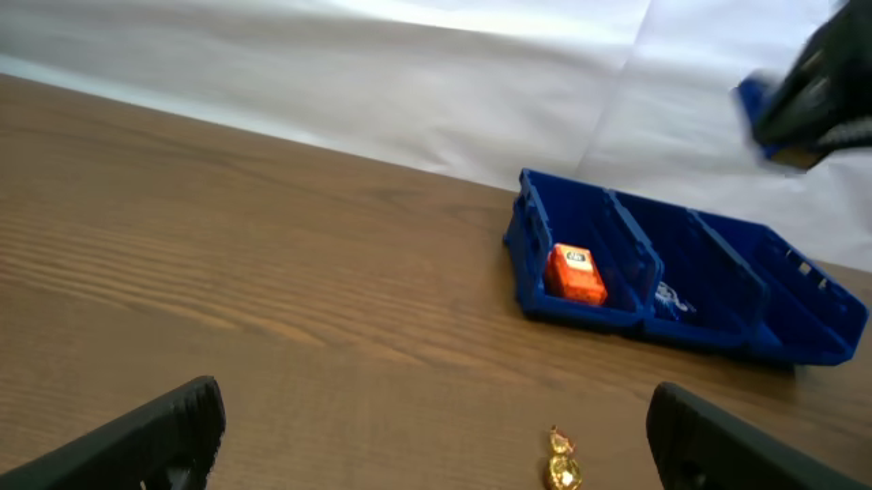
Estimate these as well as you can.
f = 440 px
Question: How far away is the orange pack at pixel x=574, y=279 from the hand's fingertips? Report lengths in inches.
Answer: It measures 12.5 in.

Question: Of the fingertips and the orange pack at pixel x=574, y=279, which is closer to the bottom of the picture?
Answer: The fingertips are closer to the bottom edge than the orange pack at pixel x=574, y=279.

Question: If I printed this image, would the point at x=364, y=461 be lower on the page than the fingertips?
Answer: Yes.

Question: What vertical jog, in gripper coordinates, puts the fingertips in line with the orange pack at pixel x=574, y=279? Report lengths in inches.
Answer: It's 4.9 in down in the gripper's frame.

